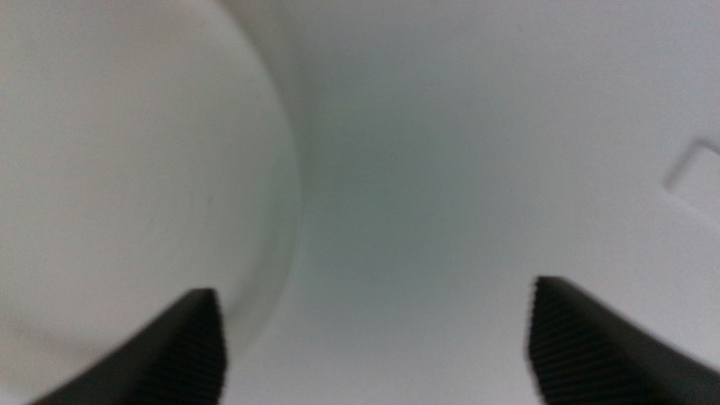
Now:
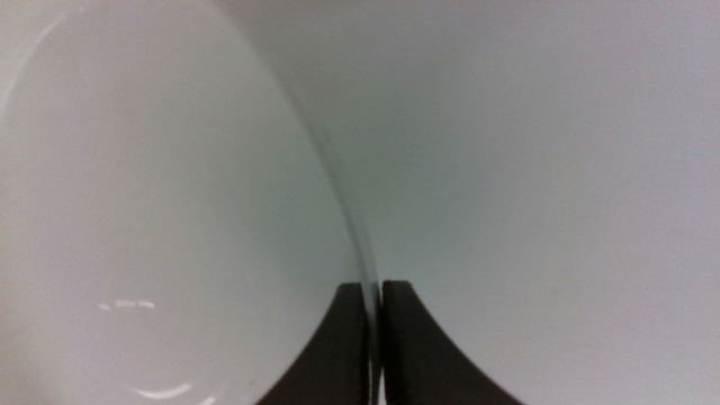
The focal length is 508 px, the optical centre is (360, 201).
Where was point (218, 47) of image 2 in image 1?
out of view
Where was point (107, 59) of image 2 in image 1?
out of view
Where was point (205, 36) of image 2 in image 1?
out of view
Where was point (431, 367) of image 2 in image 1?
on the gripper
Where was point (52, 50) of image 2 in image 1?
out of view
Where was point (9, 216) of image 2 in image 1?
out of view
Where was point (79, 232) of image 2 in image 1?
out of view
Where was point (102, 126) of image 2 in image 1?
out of view
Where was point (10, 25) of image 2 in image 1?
out of view
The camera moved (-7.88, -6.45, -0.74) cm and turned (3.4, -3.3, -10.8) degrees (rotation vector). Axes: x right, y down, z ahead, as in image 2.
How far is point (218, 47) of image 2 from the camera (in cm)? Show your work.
Match in image 1: out of view, so can't triangulate
Depth by eye ≈ 16.1 cm
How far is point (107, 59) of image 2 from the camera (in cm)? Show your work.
Match in image 1: out of view, so can't triangulate
Depth by eye ≈ 16.6 cm
